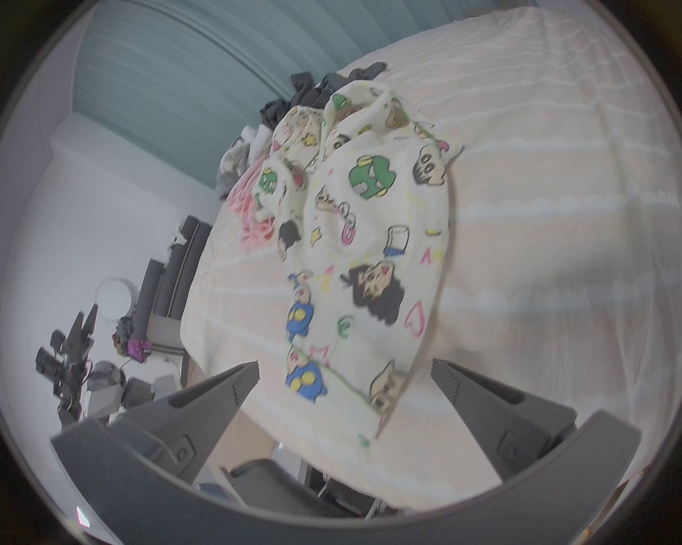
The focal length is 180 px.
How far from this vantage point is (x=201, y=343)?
416 millimetres

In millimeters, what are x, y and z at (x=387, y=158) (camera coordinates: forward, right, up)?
(169, 49, 119)

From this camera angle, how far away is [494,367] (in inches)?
3.61

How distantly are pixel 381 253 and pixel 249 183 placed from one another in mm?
406

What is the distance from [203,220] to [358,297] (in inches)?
99.46

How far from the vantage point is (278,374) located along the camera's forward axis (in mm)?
208

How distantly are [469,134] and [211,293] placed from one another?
658 mm

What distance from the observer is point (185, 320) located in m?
0.615

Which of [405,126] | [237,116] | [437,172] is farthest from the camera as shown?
[237,116]

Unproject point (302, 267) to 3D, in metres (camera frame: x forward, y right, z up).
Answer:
(0.218, -0.046, 0.006)

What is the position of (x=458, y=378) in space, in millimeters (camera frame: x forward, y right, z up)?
(66, 52, -47)

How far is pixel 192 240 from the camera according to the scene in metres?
1.778

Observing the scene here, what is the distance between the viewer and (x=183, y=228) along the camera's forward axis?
5.599ft

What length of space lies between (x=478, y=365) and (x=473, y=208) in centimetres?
12.7

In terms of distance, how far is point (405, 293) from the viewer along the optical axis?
145mm

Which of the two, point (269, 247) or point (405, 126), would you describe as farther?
point (269, 247)

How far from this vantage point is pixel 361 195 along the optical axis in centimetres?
17.8

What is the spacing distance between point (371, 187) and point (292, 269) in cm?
13.1

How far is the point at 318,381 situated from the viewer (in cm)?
16.3

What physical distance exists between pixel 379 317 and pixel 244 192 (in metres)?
0.440

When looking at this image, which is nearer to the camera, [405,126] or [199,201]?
[405,126]

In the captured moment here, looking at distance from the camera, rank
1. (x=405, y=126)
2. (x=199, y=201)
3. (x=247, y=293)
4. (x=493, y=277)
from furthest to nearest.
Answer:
(x=199, y=201), (x=247, y=293), (x=405, y=126), (x=493, y=277)

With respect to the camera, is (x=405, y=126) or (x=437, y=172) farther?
(x=405, y=126)
